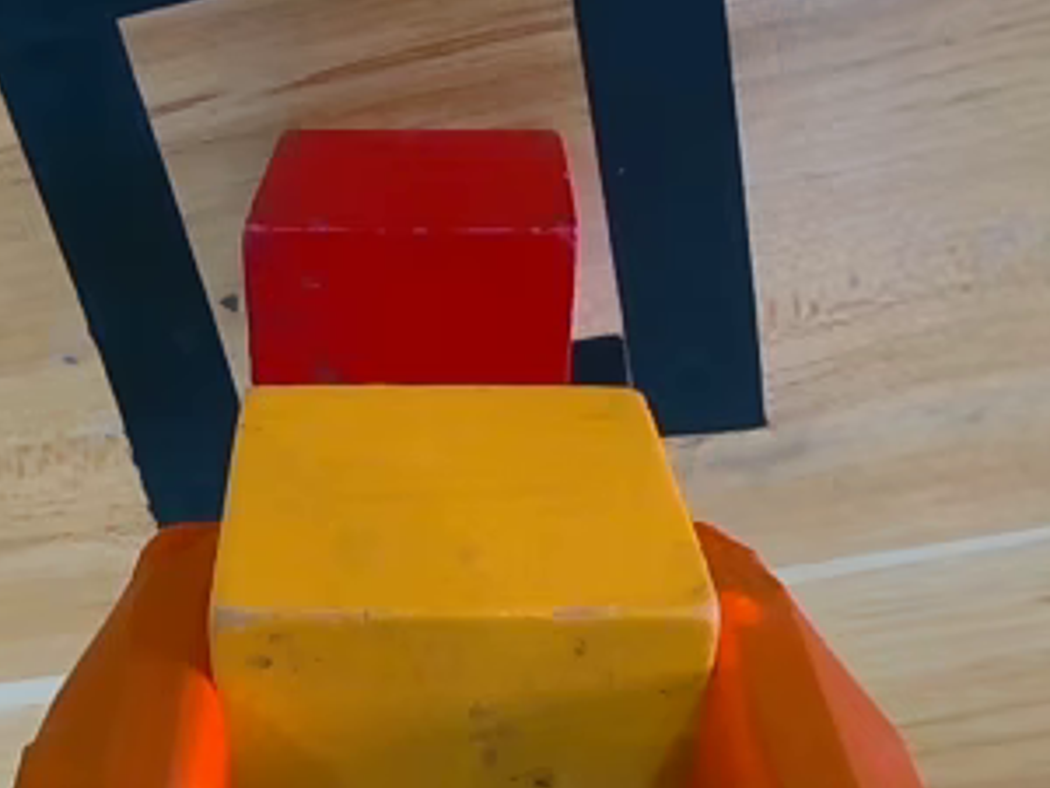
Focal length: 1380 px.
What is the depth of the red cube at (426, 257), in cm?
16.2
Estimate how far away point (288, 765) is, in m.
0.119
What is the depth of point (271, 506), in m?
0.122
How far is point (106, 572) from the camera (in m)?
0.241
